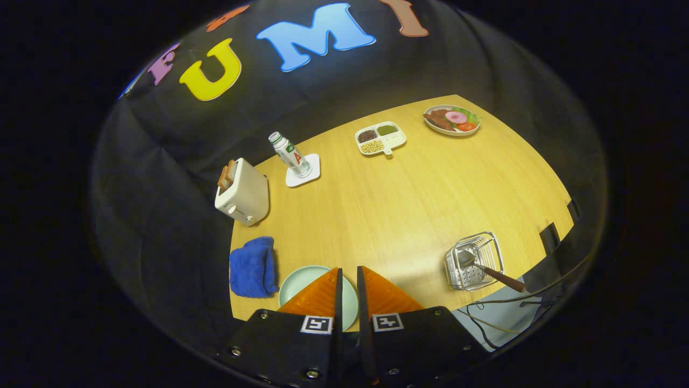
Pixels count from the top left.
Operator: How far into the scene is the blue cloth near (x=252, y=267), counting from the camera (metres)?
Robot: ~0.373 metres
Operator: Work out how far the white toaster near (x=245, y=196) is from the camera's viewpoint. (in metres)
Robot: ~0.480 metres
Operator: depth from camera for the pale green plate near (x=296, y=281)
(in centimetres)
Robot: ~37.3 centimetres
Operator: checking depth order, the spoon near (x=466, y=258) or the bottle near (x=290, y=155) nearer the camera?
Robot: the spoon
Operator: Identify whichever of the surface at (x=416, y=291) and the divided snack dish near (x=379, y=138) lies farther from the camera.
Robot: the divided snack dish near (x=379, y=138)
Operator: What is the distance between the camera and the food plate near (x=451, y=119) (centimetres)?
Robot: ~51.6 centimetres
